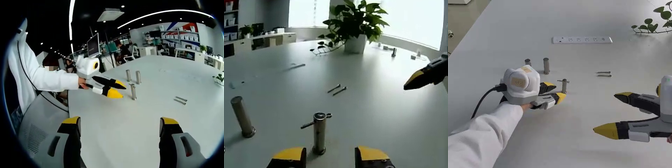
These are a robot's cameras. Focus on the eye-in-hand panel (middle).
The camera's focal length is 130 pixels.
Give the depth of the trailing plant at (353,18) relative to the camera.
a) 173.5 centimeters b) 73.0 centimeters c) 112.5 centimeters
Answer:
b
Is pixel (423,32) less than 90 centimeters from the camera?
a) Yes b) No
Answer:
b
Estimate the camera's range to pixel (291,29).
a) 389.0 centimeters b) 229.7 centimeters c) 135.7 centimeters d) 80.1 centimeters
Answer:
a
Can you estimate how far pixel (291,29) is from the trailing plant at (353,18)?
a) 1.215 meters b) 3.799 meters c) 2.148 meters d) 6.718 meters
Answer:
b
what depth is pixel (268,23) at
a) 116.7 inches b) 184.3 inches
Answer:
b
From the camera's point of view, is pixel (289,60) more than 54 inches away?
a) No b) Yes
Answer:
a
